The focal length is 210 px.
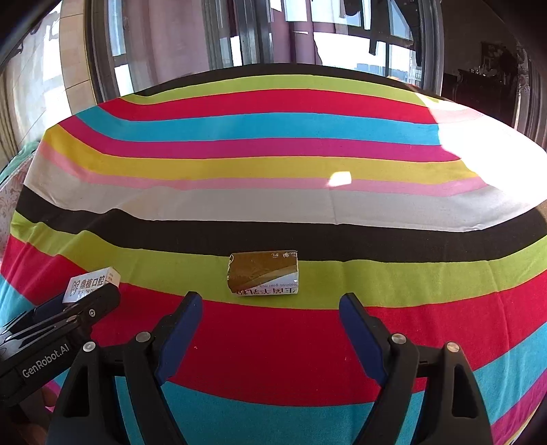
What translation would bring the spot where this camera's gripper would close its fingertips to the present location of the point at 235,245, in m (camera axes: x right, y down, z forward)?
(-0.031, -0.029, 0.054)

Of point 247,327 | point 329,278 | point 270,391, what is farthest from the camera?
point 329,278

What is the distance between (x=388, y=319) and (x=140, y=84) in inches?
33.65

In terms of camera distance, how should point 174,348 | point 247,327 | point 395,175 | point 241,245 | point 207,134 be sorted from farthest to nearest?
point 207,134
point 395,175
point 241,245
point 247,327
point 174,348

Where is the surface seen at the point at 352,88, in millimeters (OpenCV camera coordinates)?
(158, -284, 306)

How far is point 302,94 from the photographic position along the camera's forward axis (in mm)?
314

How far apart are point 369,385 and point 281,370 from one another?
0.184 feet

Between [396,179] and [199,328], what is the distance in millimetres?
278

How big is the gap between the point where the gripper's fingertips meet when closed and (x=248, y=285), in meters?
0.016

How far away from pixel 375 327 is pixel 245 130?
0.326m

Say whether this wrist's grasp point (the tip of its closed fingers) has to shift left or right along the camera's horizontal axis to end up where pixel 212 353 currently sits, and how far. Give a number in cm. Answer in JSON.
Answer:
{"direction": "left", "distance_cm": 3.8}

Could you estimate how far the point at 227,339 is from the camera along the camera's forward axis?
12.5 centimetres

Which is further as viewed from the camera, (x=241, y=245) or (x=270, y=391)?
(x=241, y=245)

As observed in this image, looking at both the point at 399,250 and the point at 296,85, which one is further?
the point at 296,85

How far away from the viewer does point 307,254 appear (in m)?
0.171

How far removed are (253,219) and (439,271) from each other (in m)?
0.188

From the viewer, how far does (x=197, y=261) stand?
17.3cm

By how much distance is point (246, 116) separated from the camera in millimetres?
318

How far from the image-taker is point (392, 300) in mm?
133

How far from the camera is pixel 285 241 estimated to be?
183 millimetres

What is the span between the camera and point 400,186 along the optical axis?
226mm

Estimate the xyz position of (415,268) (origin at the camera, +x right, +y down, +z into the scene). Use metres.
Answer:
(0.127, 0.028, 0.150)

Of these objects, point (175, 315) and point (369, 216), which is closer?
point (175, 315)

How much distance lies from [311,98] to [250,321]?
363 mm

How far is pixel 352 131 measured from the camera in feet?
0.942

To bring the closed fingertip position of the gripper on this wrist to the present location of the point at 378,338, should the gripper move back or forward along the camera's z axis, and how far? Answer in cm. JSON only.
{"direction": "back", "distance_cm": 5.9}

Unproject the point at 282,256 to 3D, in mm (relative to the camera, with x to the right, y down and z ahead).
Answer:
(9, 13, 138)
